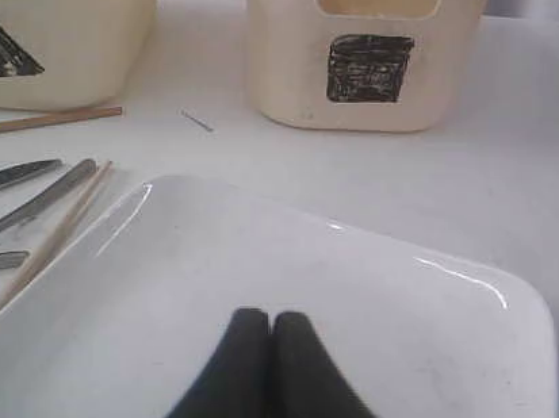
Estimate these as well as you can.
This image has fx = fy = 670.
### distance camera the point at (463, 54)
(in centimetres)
About 47.5 centimetres

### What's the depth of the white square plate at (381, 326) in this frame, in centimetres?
About 34.8 centimetres

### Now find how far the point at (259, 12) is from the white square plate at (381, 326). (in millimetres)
About 244 millimetres

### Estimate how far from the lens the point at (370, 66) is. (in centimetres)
About 47.0 centimetres

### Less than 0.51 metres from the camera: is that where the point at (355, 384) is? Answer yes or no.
Yes

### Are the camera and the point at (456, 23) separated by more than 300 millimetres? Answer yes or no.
Yes

